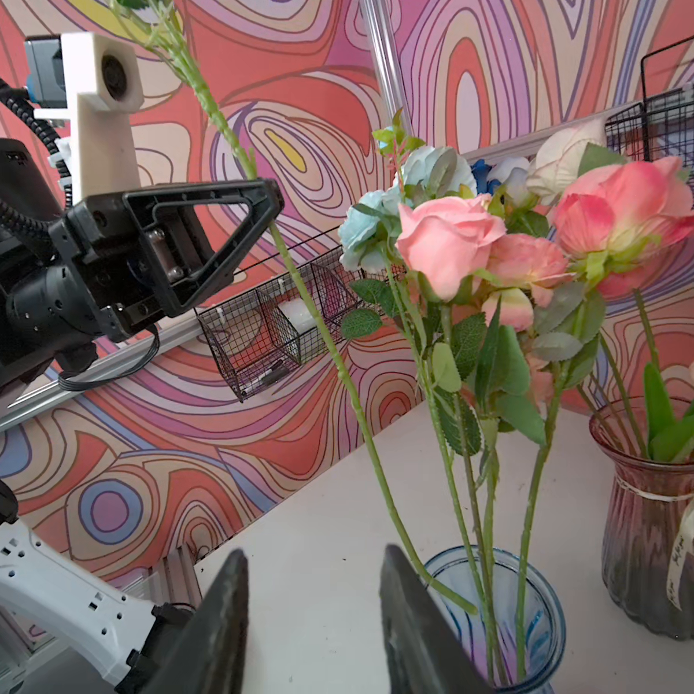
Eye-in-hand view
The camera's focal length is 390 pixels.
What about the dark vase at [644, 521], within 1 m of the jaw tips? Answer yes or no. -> yes
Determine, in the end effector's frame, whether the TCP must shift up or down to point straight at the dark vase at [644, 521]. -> down
